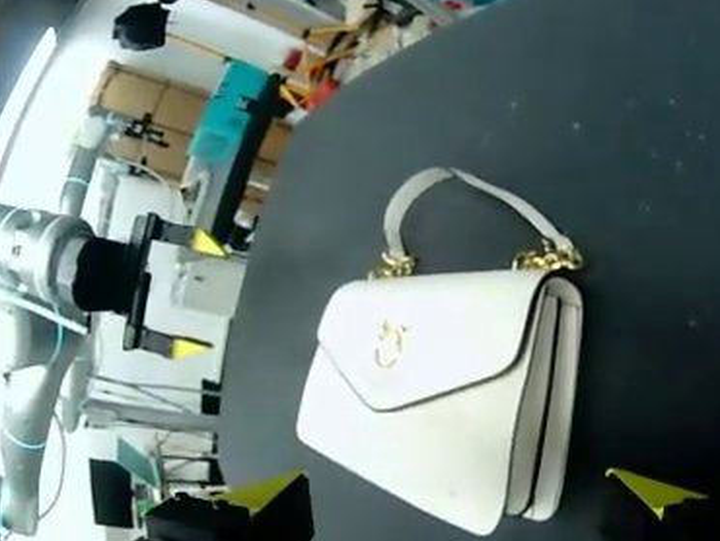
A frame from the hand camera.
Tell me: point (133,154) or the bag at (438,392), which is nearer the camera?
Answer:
The bag at (438,392)
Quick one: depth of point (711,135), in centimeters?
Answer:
Roughly 15.5cm
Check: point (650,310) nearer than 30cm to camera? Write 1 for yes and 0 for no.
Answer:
1
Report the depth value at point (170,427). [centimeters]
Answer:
Roughly 169.0cm
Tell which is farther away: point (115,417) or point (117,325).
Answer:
Point (117,325)
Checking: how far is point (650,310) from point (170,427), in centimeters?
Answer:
Roughly 197.5cm
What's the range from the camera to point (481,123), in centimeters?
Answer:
Roughly 32.2cm
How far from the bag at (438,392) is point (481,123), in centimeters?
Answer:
Roughly 23.1cm
